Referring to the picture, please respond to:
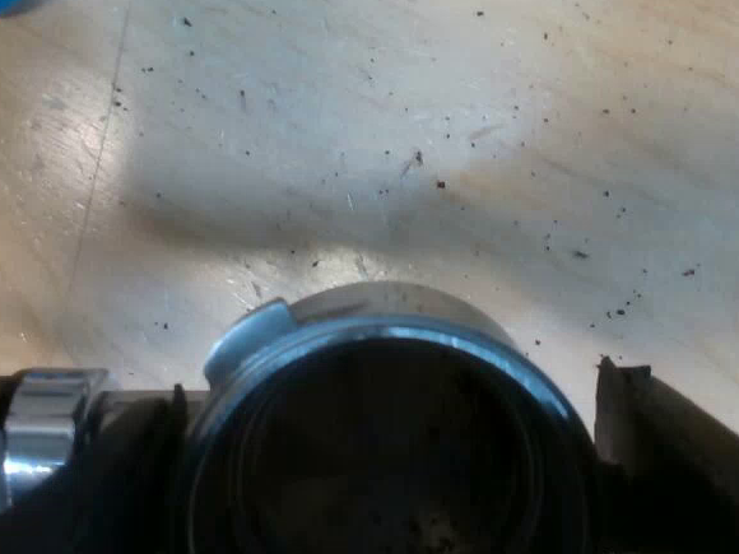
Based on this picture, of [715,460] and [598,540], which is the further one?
[598,540]

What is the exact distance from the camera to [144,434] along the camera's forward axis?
0.316ft

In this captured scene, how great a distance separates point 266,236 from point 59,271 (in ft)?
0.239

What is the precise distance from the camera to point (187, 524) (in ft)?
0.332

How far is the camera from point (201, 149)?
0.767ft

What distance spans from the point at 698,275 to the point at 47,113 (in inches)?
7.74

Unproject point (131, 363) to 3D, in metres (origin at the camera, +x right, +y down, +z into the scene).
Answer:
(-0.078, 0.028, 0.256)

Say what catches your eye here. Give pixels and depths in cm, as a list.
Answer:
- wooden tabletop [408, 131]: 21.8 cm

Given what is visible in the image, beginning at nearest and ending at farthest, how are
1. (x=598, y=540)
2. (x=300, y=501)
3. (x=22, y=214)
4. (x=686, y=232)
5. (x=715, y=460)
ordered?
1. (x=715, y=460)
2. (x=598, y=540)
3. (x=300, y=501)
4. (x=686, y=232)
5. (x=22, y=214)

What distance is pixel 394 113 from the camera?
0.716ft

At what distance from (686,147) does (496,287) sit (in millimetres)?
62

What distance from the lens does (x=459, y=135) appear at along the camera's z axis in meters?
0.215

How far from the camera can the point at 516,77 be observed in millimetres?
208

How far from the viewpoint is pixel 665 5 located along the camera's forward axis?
0.197 meters

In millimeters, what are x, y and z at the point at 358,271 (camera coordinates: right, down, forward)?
(-3, -2, 231)

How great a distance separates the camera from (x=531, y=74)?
20.8 cm

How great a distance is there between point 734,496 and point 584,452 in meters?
0.030

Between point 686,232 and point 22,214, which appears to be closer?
point 686,232
